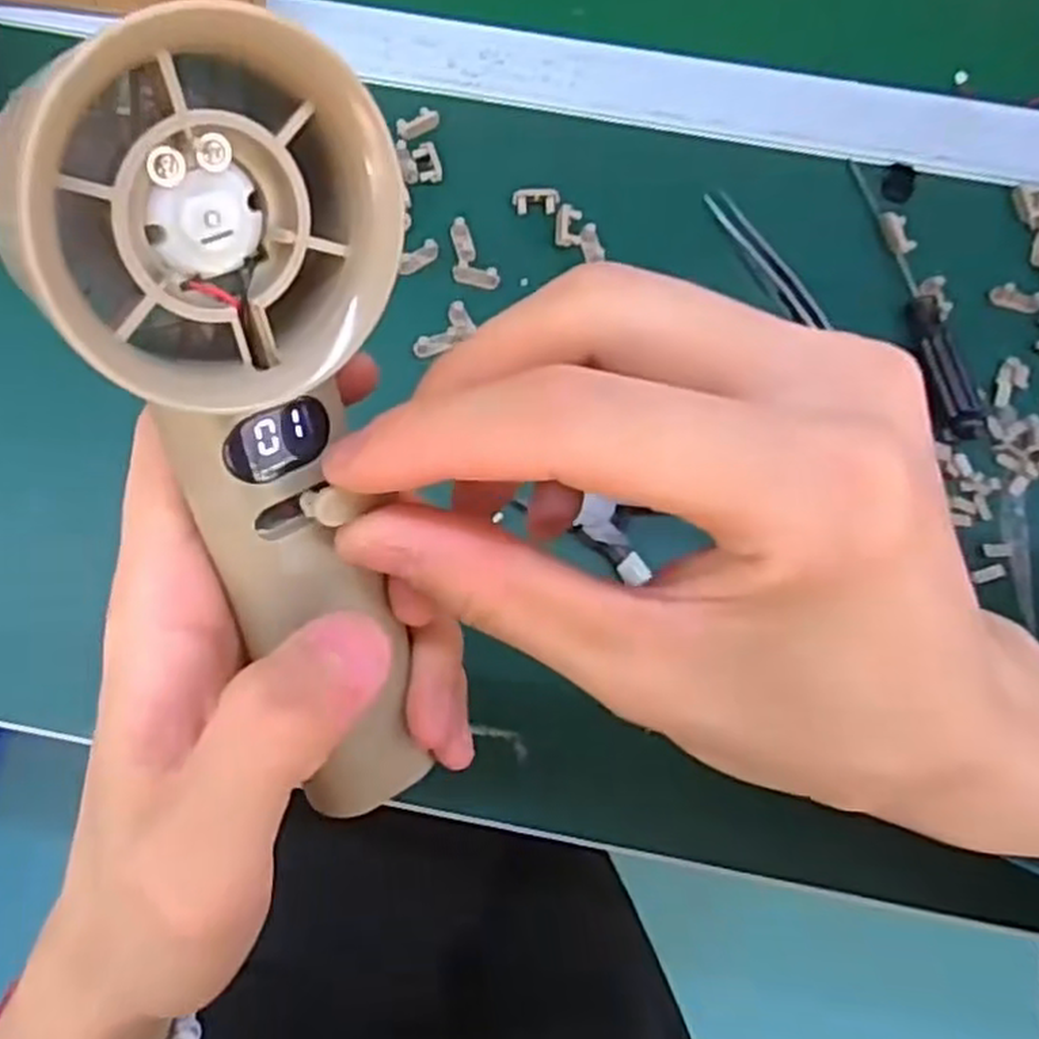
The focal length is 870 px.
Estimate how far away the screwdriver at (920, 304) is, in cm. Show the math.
Edges: (859, 166), (951, 444)
Real size across the line of sight ≈ 12.1 cm
Apparent size = sqrt((951 - 859)^2 + (444 - 166)^2) = 293 px
Depth = focal length * real size / apparent size = 870 * 12.1 / 293 = 35.9 cm
